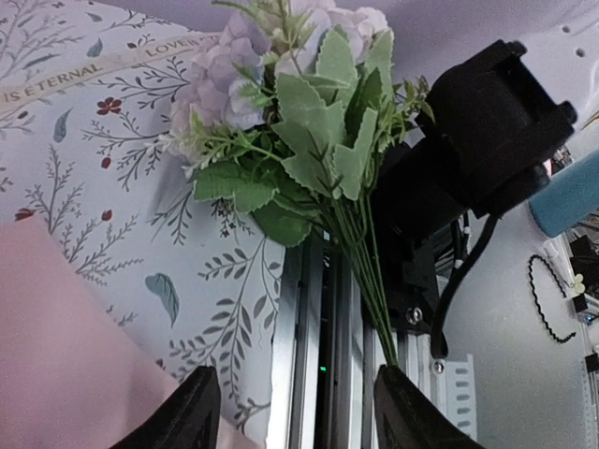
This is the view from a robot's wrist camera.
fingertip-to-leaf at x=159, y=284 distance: 0.092 m
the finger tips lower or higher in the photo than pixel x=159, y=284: lower
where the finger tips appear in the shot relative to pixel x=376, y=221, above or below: below
